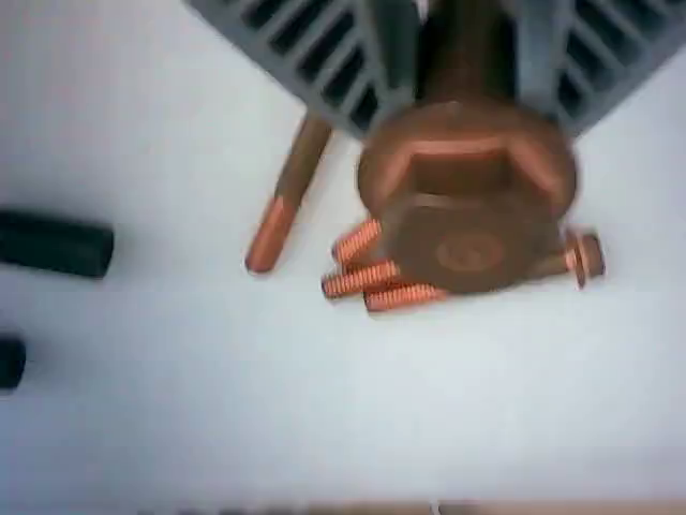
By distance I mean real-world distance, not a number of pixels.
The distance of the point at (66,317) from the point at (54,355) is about 24 millimeters.
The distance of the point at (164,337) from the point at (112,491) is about 88 millimeters.
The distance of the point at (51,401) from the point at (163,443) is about 71 millimeters.
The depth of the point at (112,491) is 274 millimeters.
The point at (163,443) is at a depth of 282 millimeters.
